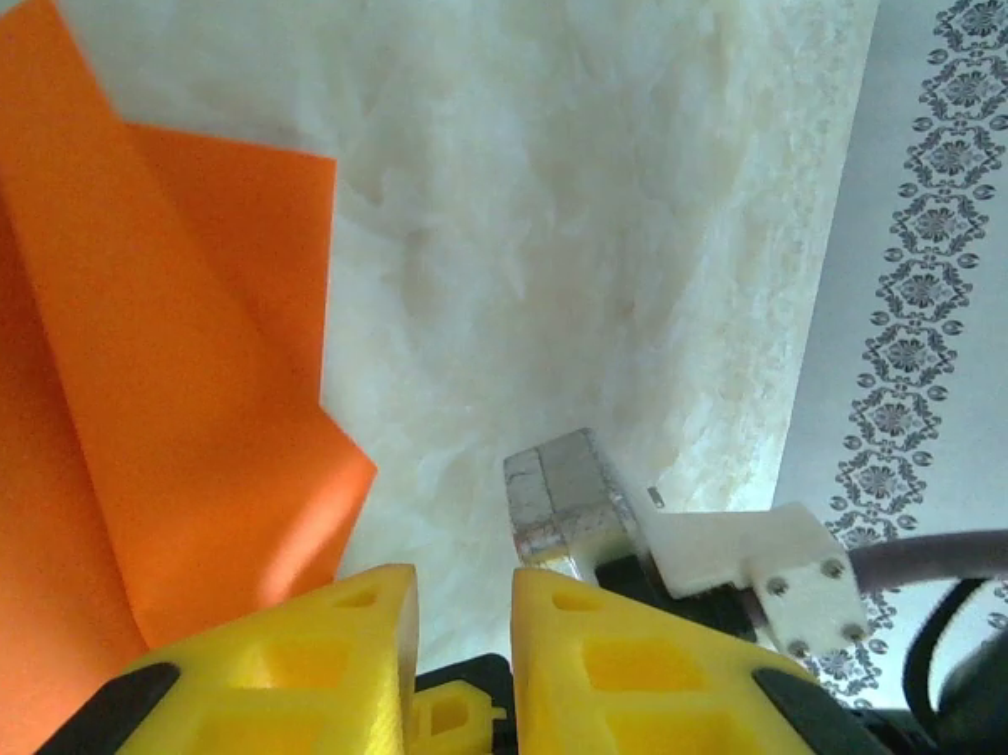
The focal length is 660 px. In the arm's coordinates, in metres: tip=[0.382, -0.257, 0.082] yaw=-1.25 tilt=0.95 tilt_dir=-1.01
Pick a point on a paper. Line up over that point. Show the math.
Paper: pixel (153, 388)
Going straight down, the gripper lands at: (211, 480)
Gap right in the image: about -0.009 m
Gap up in the image: about 0.022 m
Image right, in the arm's axes = (cos(yaw), sin(yaw)) = (cos(-1.25), sin(-1.25)) = (0.315, -0.949)
Image up, in the arm's axes = (-sin(yaw), cos(yaw)) = (0.949, 0.315)
Move = gap right * image right + gap up * image up = -0.009 * (0.315, -0.949) + 0.022 * (0.949, 0.315) = (0.018, 0.015) m
Goal = tip + move = (0.382, -0.257) + (0.018, 0.015) = (0.400, -0.242) m
Length of the move = sqrt(0.018^2 + 0.015^2) = 0.023 m
Lined up before moving (within 0.02 m)? 0.023 >= 0.02, so no
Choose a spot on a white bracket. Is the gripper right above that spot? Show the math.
White bracket: pixel (755, 557)
Going straight down, the gripper lands at: (211, 480)
Gap right in the image: about 0.042 m
Gap up in the image: about -0.002 m
Image right, in the arm's axes = (cos(yaw), sin(yaw)) = (cos(-1.25), sin(-1.25)) = (0.315, -0.949)
Image up, in the arm's axes = (-sin(yaw), cos(yaw)) = (0.949, 0.315)
Move = gap right * image right + gap up * image up = 0.042 * (0.315, -0.949) + (-0.002) * (0.949, 0.315) = (0.011, -0.040) m
Goal = tip + move = (0.382, -0.257) + (0.011, -0.040) = (0.393, -0.297) m
Length of the move = sqrt(0.011^2 + (-0.040)^2) = 0.041 m
Lined up (within 0.02 m)? 0.041 >= 0.02, so no
